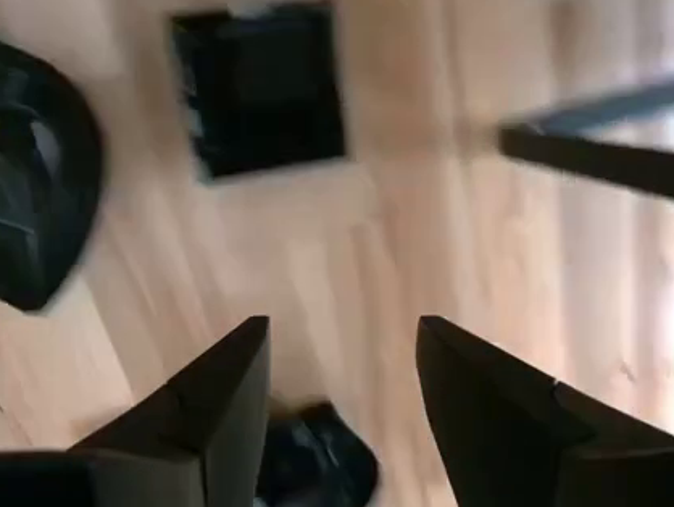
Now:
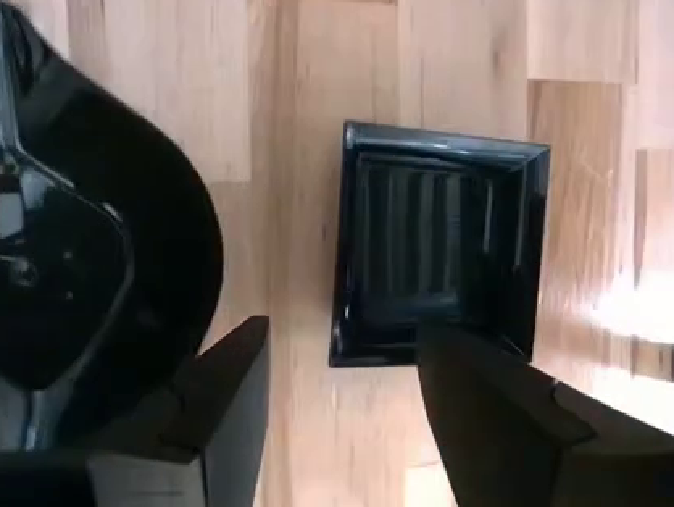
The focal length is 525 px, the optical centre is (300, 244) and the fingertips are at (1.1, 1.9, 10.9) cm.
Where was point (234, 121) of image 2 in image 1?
[97, 35]
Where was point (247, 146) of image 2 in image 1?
[112, 48]
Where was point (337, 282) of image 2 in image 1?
[191, 128]
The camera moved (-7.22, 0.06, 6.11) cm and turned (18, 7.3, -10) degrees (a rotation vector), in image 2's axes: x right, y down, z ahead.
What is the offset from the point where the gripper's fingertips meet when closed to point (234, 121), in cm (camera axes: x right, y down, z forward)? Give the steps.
Match in image 1: (97, 35)
Lens distortion: small
Without the rotation = (97, 35) rotated by (-18, -7.3, 10) degrees = (61, 167)
Shift in x = 61 - 234 = -173 px
Pixels from centre = 61 - 300 = -239 px
Depth = (focal length * move right - pixels from centre * move ahead) / shift = (525 * (-7.22) - (-239) * 6.11) / (-173) = (-3790.5 - (-1460.29)) / (-173) = -2330.21 / (-173) = 13.5 cm
Right of the camera = (x - centre x) * depth / focal length = (234 - 300) * 13.5 / 525 = -1.7 cm
Down from the camera = (y - centre y) * depth / focal length = (121 - 244) * 13.5 / 525 = -3.2 cm
Offset = (right, down, depth) - fingertips = (-1.7, -3.2, 13.5) - (1.1, 1.9, 10.9) = (-2.8, -5.1, 2.6) cm
Is that point where the fingertips would close? no
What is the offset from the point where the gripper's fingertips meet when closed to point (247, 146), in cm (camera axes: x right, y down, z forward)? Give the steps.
Match in image 1: (112, 48)
Lens distortion: small
Without the rotation = (112, 48) rotated by (-18, -7.3, 10) degrees = (72, 182)
Shift in x = 72 - 247 = -175 px
Pixels from centre = 72 - 300 = -228 px
Depth = (focal length * move right - pixels from centre * move ahead) / shift = (525 * (-7.22) - (-228) * 6.11) / (-175) = (-3790.5 - (-1393.08)) / (-175) = -2397.42 / (-175) = 13.7 cm
Right of the camera = (x - centre x) * depth / focal length = (247 - 300) * 13.7 / 525 = -1.4 cm
Down from the camera = (y - centre y) * depth / focal length = (146 - 244) * 13.7 / 525 = -2.6 cm
Offset = (right, down, depth) - fingertips = (-1.4, -2.6, 13.7) - (1.1, 1.9, 10.9) = (-2.5, -4.5, 2.8) cm
Is that point where the fingertips would close? no
